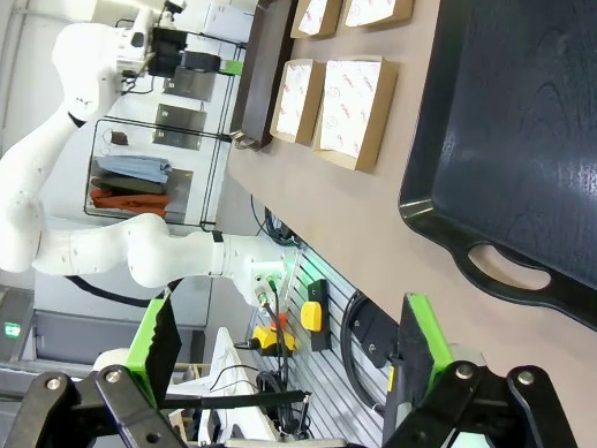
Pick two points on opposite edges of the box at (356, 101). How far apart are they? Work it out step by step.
True size ≈ 14.8 cm
Opposite edges: (345, 168), (364, 56)
Size in the image = √((364 - 345)² + (168 - 56)²) = 114 px
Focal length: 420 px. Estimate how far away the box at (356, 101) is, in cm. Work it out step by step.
Distance = focal length × true size / size in the image = 420 × 14.8 / 114 = 54.5 cm
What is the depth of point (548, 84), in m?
0.281
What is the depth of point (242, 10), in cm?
379.2
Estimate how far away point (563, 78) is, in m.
0.267
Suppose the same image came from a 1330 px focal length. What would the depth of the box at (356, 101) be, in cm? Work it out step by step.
Distance = focal length × true size / size in the image = 1330 × 14.8 / 114 = 172.7 cm
